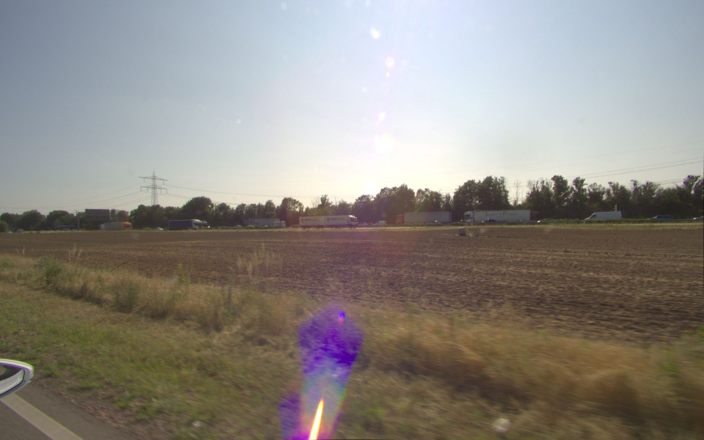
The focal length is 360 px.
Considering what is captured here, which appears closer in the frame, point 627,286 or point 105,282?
point 105,282

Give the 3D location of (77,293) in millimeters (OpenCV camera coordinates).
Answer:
(-6255, 1469, 8176)

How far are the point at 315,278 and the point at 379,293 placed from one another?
10.8 feet

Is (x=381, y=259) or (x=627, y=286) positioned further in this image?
(x=381, y=259)

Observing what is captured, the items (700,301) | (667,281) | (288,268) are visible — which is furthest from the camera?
(288,268)

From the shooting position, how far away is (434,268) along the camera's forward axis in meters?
13.6

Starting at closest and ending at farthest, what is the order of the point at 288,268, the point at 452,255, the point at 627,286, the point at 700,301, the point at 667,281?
the point at 700,301 < the point at 627,286 < the point at 667,281 < the point at 288,268 < the point at 452,255

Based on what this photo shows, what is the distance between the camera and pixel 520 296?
888 centimetres

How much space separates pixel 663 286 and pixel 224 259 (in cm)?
1742

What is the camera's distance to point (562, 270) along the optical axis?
42.0 feet

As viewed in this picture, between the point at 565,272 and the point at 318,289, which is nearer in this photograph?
the point at 318,289

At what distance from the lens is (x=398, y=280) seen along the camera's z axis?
11.3 m

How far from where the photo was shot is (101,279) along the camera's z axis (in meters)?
8.57

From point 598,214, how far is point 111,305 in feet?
308

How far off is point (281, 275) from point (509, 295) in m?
7.47

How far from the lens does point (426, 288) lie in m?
10.0

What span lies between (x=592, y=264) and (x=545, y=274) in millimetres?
4604

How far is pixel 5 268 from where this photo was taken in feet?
38.5

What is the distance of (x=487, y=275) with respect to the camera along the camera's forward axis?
11.9m

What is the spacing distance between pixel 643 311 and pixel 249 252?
18.5 meters

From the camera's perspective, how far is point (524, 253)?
19.9 metres

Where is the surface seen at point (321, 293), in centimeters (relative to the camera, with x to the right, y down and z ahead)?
(-80, 168, 933)

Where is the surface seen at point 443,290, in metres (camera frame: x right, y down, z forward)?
(2.44, 1.67, 9.71)
